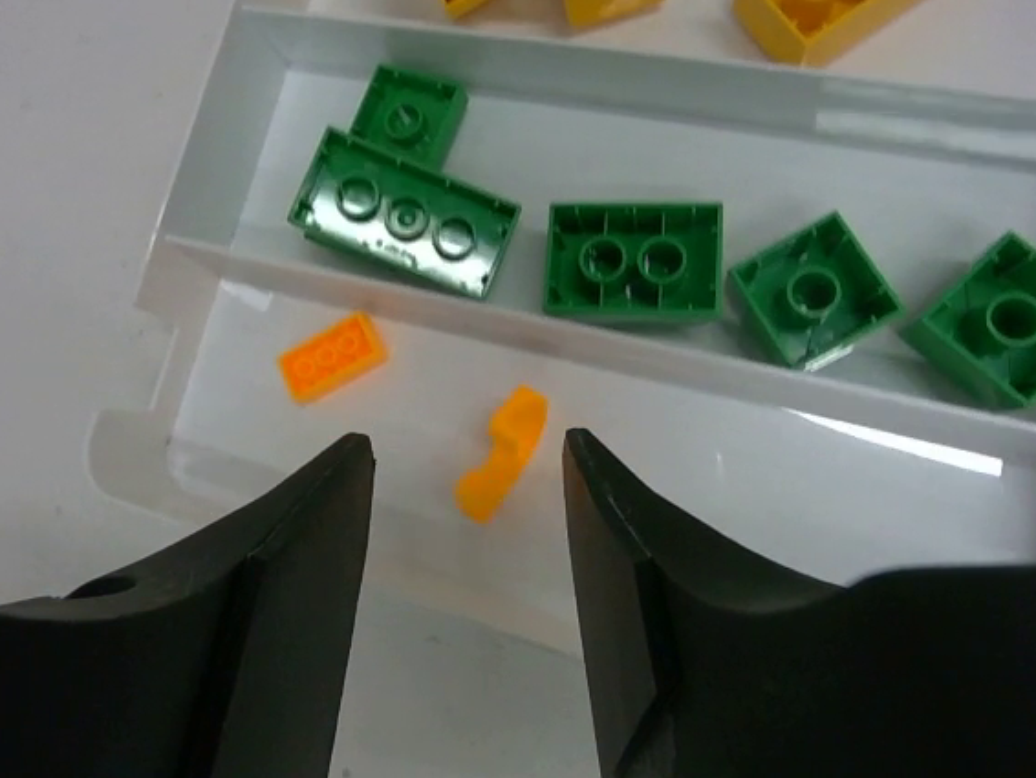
<question>Is the flat orange brick seen at column 334, row 357's pixel x-coordinate less than half the image width? Format: JSON</question>
<answer>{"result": "yes"}</answer>
<question>Nudging the white tray seen at column 205, row 129 so it sits nearer the image's vertical centre line means moving it which way, left or right? Format: JSON</question>
<answer>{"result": "right"}</answer>
